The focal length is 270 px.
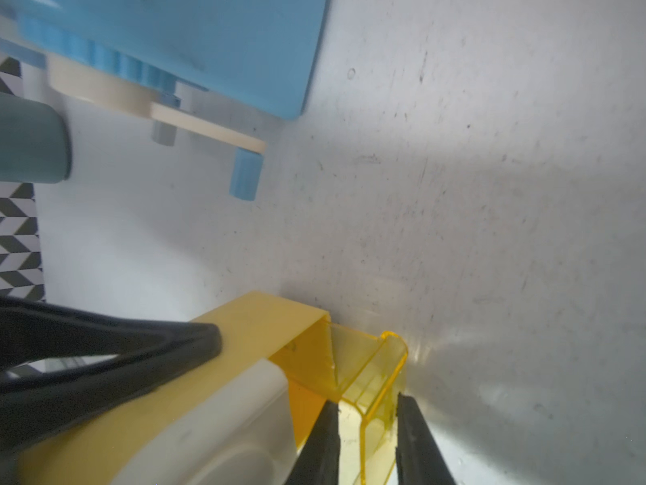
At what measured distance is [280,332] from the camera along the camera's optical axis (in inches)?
4.25

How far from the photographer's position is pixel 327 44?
0.110 metres

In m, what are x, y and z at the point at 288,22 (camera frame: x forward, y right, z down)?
(0.103, -0.012, -0.075)

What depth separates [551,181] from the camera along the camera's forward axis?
0.072 meters

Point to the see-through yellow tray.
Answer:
(369,368)

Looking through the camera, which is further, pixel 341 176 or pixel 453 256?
pixel 341 176

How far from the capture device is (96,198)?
27.6 centimetres

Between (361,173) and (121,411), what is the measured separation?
4.03 inches

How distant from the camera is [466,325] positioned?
91mm

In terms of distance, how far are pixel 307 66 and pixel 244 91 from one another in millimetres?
29

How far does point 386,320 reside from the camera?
0.108 meters

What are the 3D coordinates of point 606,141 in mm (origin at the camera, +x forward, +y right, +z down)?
(65, 74, -25)

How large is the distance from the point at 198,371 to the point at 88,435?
27 millimetres

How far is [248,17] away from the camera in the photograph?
0.095 m

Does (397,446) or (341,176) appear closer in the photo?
(397,446)

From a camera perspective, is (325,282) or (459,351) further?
(325,282)

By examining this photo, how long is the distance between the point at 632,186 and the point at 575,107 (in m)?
0.024

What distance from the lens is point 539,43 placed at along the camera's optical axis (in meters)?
0.071
